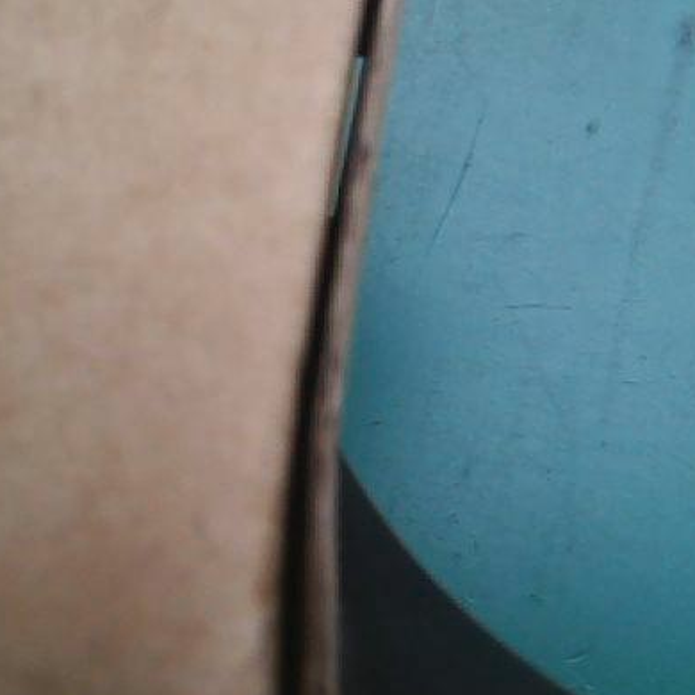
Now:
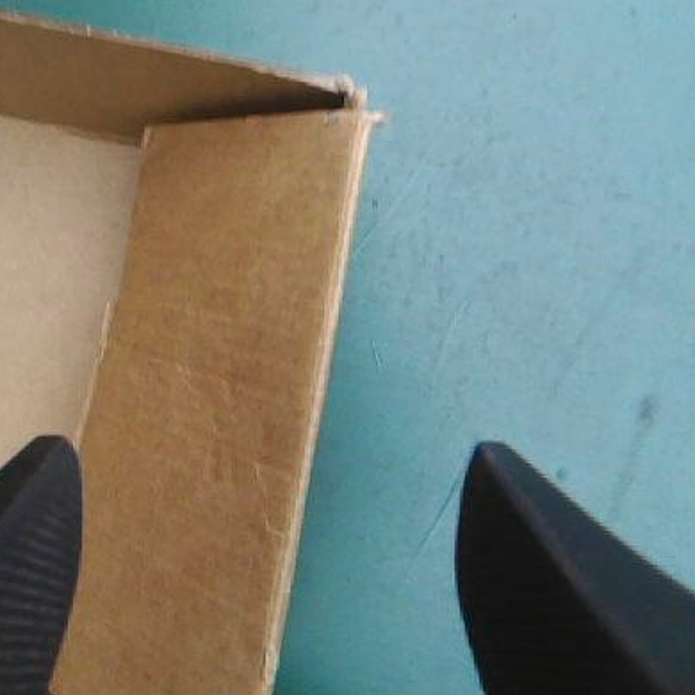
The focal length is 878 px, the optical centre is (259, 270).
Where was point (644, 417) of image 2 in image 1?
[683, 44]
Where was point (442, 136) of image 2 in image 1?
out of view
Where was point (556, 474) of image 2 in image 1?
[586, 129]
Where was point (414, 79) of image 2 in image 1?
out of view
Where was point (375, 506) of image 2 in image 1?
[376, 201]
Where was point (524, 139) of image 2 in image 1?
out of view
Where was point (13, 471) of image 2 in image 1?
on the gripper
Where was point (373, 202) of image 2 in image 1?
out of view
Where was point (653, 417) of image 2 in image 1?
out of view
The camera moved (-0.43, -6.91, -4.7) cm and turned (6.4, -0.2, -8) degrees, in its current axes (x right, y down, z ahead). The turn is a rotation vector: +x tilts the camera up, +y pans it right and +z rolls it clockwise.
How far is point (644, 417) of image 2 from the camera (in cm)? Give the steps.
Match in image 1: (683, 44)
Lens distortion: small
With the camera's turn undone = (683, 44) rotated by (-6.4, 0.2, 8) degrees = (699, 205)
Shift in y = 205 - 417 = -212 px
Pixels from centre = 205 - 270 = -65 px
Depth = (focal length * move down - pixels from centre * move ahead) / shift = (878 * (-6.91) - (-65) * (-4.7)) / (-212) = (-6066.98 - 305.5) / (-212) = -6372.48 / (-212) = 30.1 cm
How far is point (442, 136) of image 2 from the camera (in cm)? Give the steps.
Match in image 1: out of view, so can't triangulate
Depth by eye ~ 31.9 cm
